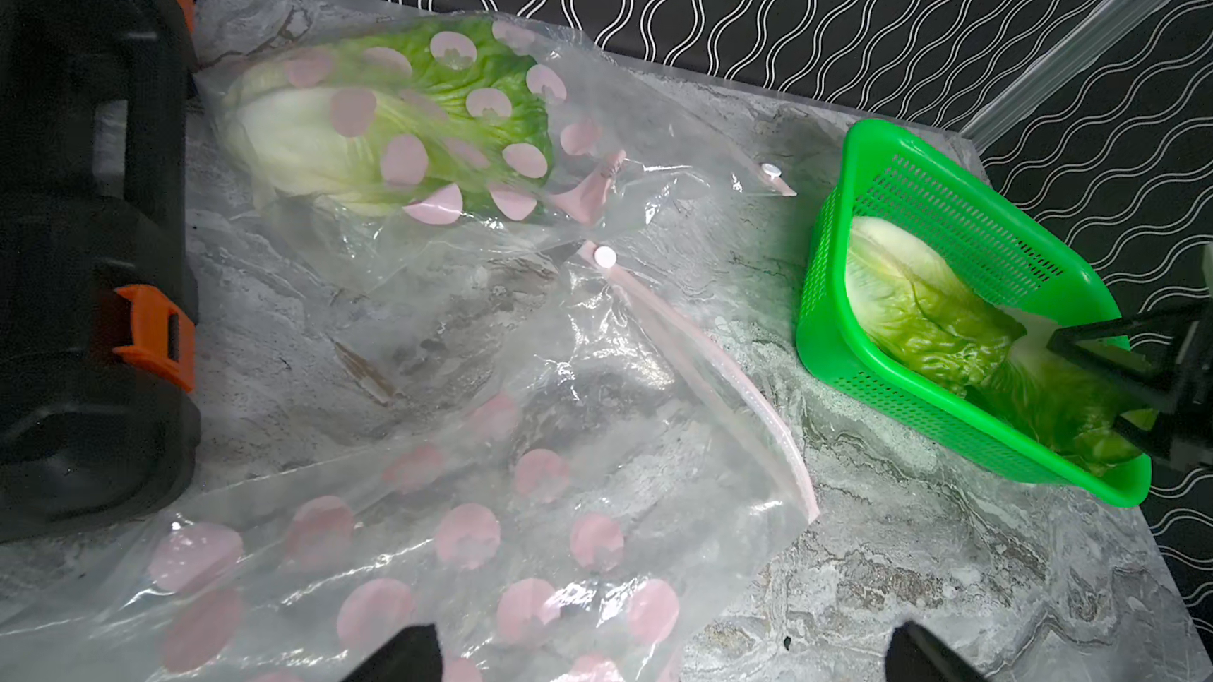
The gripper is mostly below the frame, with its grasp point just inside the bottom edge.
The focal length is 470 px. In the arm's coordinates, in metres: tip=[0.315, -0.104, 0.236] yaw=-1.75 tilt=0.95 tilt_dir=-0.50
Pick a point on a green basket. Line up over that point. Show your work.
Green basket: at (820, 338)
Going straight down, the gripper lands at: (551, 630)
Gap right in the image ≈ 0.216 m
Gap up in the image ≈ 0.202 m
Image right, in the arm's axes = (cos(yaw), sin(yaw)) = (cos(-1.75), sin(-1.75)) = (-0.178, -0.984)
Image up, in the arm's axes = (-sin(yaw), cos(yaw)) = (0.984, -0.178)
Move = gap right × image right + gap up × image up = 0.216 × (-0.178, -0.984) + 0.202 × (0.984, -0.178) = (0.160, -0.248) m
Goal = tip + move = (0.315, -0.104) + (0.160, -0.248) = (0.475, -0.352) m
Distance to move = √(0.160² + (-0.248)²) = 0.295 m
Lined up to begin with (within 0.02 m)? 0.295 ≥ 0.02, so no
